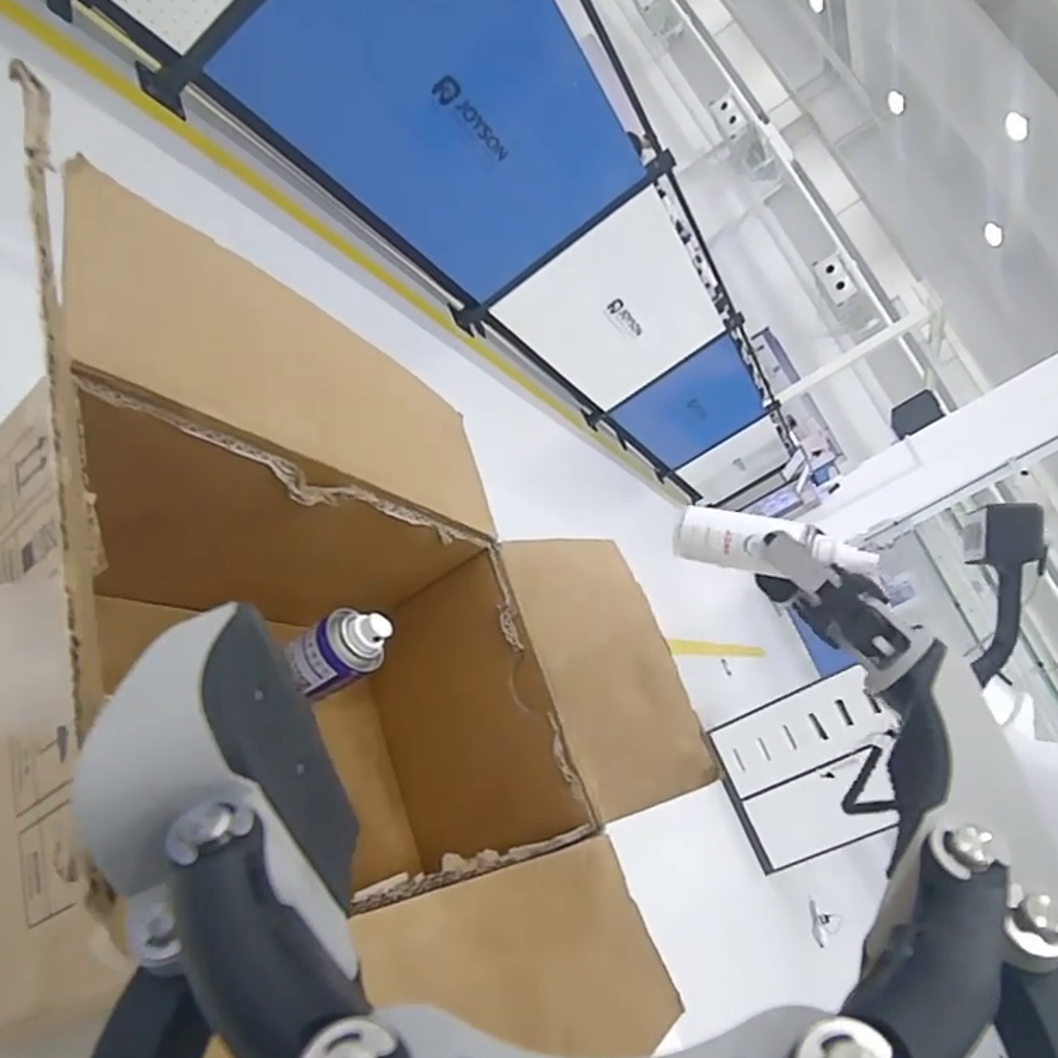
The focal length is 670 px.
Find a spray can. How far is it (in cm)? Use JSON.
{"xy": [345, 646], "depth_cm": 41.8}
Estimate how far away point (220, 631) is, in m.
0.097
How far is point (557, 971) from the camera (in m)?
0.339
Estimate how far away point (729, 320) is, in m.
3.685
